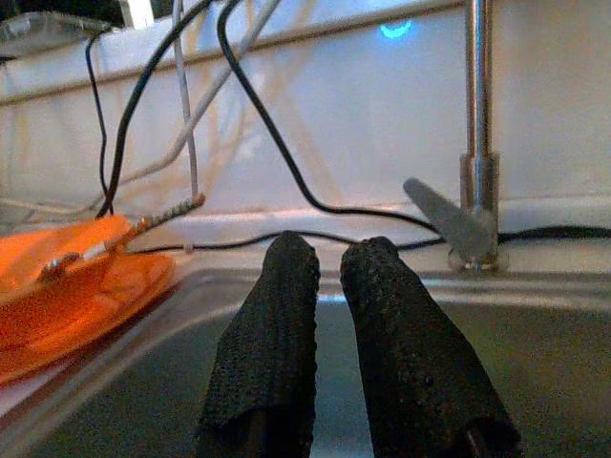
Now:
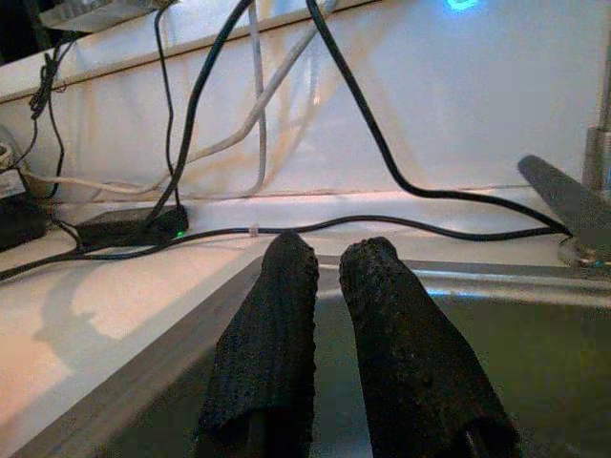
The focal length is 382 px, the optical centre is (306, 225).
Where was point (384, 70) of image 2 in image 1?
[300, 100]
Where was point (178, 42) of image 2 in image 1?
[109, 69]
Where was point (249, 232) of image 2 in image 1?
[184, 249]
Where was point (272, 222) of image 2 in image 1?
[207, 239]
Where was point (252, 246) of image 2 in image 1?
[189, 262]
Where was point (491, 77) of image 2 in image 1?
[390, 109]
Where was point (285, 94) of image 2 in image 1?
[214, 120]
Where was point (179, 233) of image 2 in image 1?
hidden
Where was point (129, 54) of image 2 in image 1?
[60, 79]
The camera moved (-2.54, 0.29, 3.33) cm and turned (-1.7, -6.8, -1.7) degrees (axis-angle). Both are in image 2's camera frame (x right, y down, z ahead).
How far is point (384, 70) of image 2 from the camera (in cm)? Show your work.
Same point in image 1: (300, 100)
Lens distortion: small
Without the rotation = (300, 100) rotated by (1.7, 6.8, 1.7) degrees = (350, 87)
Disparity in x = 350 − 384 = -34 px
Pixels from centre = 350 − 306 = 44 px
Depth = (focal length × move right − pixels from centre × move ahead) ÷ disparity = (382 × (-2.54) − 44 × 3.33) ÷ (-34) = (-970.28 − 146.52) ÷ (-34) = -1116.8 ÷ (-34) = 32.8 cm
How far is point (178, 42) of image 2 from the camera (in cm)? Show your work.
Same point in image 1: (109, 69)
Lens distortion: small
Without the rotation = (109, 69) rotated by (1.7, 6.8, 1.7) degrees = (166, 59)
Disparity in y = 59 − 42 = 17 px
Pixels from centre = 59 − 225 = -166 px
Depth = (focal length × move down − pixels from centre × move ahead) ÷ disparity = (382 × 0.29 − (-166) × 3.33) ÷ 17 = (110.78 − (-552.78)) ÷ 17 = 663.56 ÷ 17 = 39.0 cm
